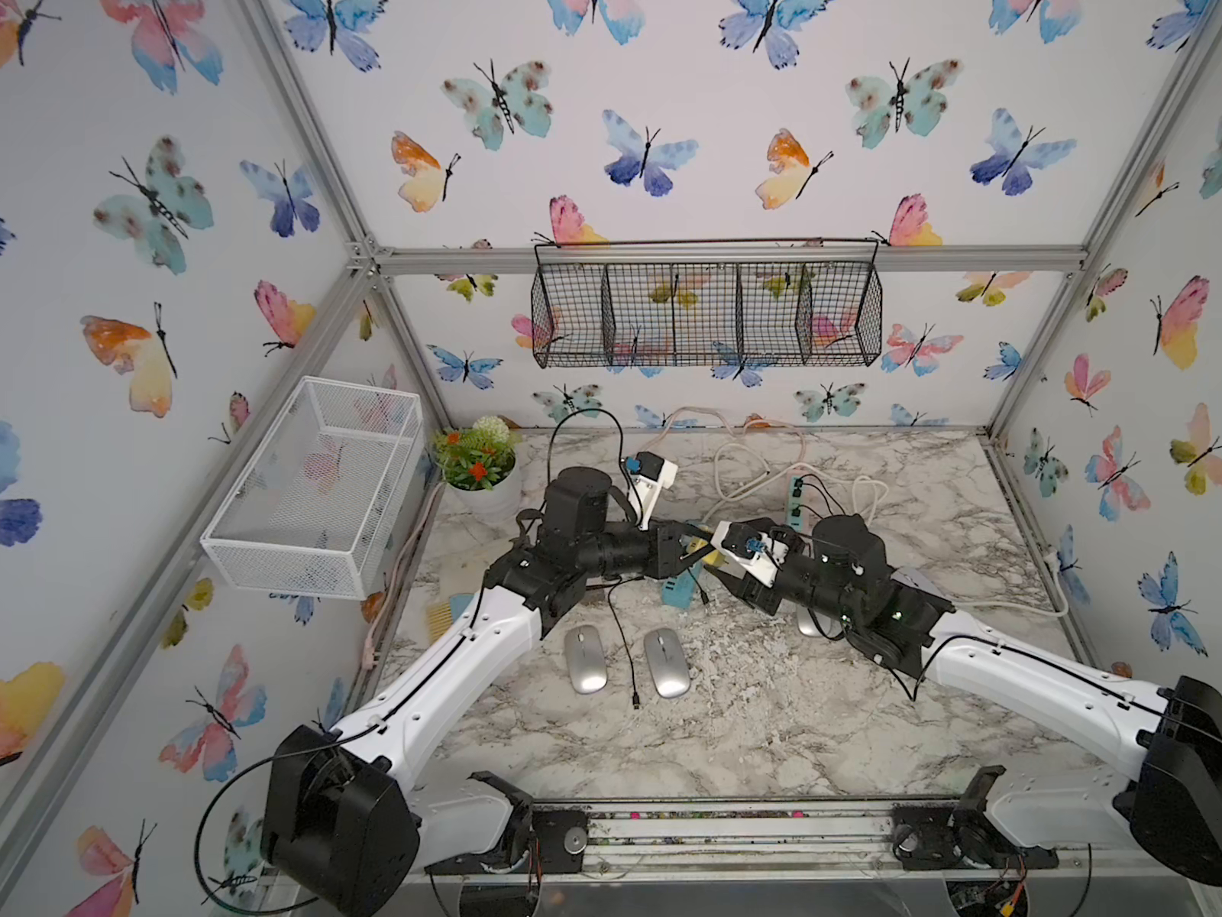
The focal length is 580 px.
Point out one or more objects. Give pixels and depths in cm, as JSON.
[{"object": "silver mouse", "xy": [584, 646], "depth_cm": 90.9}, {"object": "grey mouse near blue strip", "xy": [668, 665], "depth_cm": 88.9}, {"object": "black usb cable", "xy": [637, 702], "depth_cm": 87.0}, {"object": "potted plant white pot", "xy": [468, 502], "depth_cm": 102.5}]
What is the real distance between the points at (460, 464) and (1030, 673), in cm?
84.3
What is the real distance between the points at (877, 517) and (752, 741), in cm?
48.2
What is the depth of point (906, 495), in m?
1.128
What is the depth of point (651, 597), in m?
0.984
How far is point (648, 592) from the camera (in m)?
0.995
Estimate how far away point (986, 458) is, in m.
1.210
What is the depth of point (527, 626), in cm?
53.0
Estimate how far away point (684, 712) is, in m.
0.866
